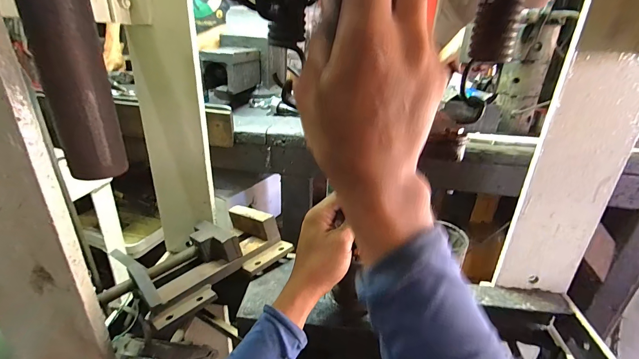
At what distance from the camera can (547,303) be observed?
21.99 inches

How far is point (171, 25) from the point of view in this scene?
46.2 centimetres

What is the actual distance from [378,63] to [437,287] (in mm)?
122

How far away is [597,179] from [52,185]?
27.27 inches

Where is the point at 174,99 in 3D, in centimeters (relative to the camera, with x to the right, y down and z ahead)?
(-23.3, -12.9, 50.7)

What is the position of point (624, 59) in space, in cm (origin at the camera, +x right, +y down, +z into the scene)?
(40.9, -16.0, 42.3)

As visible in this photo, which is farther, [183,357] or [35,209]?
[183,357]

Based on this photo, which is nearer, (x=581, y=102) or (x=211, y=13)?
(x=581, y=102)

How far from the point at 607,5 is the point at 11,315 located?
0.776 m

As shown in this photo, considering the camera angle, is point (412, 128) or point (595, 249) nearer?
point (412, 128)

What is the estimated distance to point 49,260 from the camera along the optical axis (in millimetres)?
286

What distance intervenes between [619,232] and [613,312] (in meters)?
0.226

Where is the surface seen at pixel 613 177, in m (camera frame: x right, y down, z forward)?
(0.450, -0.003, 0.484)

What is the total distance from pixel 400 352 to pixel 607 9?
0.498 m

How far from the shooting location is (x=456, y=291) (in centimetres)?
17.8

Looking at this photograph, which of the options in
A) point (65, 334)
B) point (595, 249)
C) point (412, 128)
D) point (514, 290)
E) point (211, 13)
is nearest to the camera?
point (412, 128)

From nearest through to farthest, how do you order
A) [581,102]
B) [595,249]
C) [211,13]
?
[581,102] → [595,249] → [211,13]

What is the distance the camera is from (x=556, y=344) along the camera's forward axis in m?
0.577

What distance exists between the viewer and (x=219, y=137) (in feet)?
2.212

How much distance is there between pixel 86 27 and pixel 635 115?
0.635 metres

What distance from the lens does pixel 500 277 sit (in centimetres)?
58.0

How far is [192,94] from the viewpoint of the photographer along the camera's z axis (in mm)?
501

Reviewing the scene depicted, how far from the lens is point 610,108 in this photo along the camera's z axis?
17.66 inches
